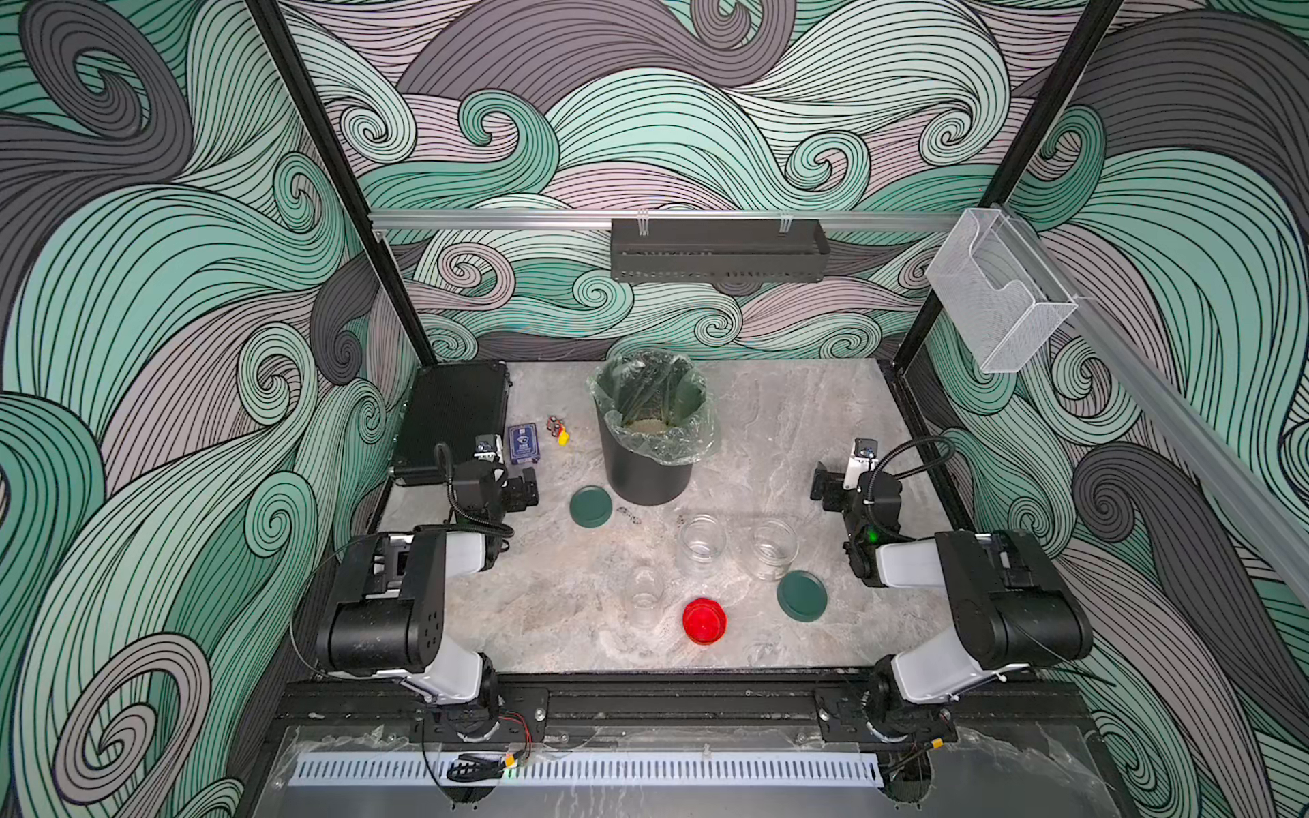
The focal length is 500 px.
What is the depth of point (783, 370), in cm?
123.3
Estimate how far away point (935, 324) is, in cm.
114.7
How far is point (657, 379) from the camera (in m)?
0.93
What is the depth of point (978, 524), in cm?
100.1
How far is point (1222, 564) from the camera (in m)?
0.59
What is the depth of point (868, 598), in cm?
86.8
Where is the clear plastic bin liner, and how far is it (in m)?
(658, 406), 1.009 m
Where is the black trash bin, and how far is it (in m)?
(635, 476), 0.960 m
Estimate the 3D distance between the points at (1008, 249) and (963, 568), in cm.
67.2
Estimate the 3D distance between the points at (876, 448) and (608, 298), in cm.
65.3
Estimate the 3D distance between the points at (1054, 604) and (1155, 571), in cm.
36.3
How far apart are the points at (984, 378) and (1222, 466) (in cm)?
44.9
